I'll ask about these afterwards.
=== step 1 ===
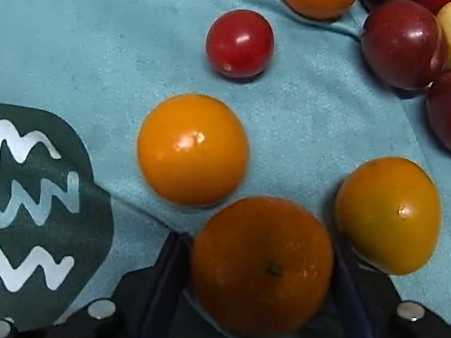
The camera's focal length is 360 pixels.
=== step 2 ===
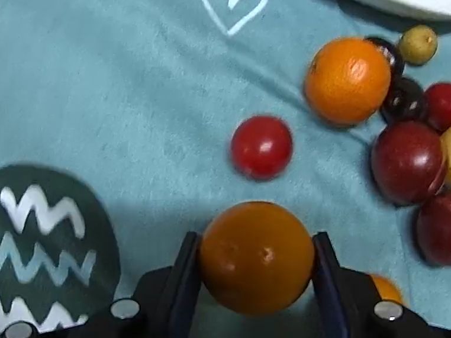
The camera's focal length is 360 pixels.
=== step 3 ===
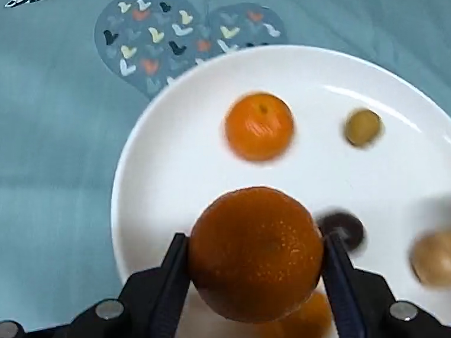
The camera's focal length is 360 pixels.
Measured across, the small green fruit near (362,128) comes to 0.029 m.
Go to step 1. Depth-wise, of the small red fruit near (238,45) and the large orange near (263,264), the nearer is the large orange.
